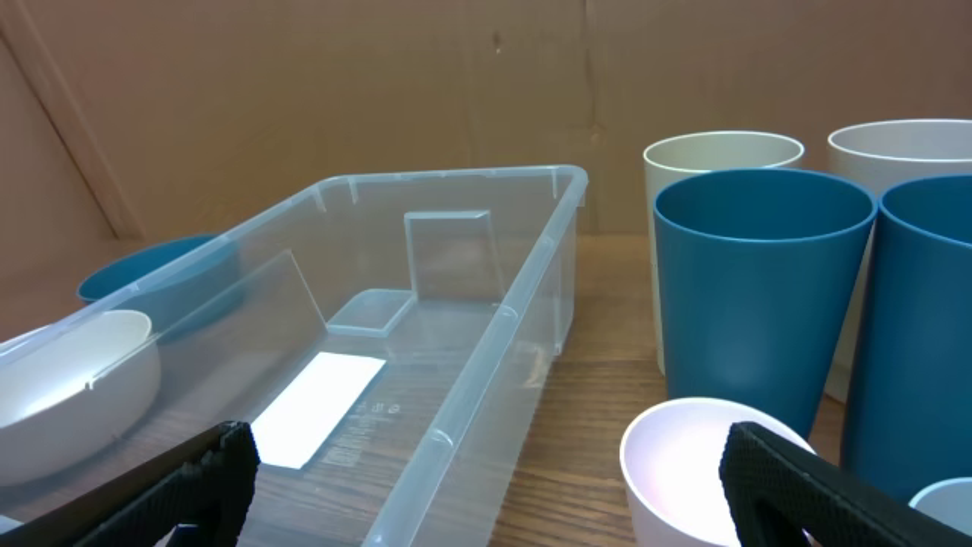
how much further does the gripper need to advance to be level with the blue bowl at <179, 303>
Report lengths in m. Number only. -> 0.237
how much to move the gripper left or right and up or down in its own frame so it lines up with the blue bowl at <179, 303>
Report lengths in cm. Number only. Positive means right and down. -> (-21.9, +9.6)
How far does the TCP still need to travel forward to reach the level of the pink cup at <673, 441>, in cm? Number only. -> 10.6
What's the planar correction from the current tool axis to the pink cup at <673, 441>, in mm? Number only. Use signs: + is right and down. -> (+90, +98)
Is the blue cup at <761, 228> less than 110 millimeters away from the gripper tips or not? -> no
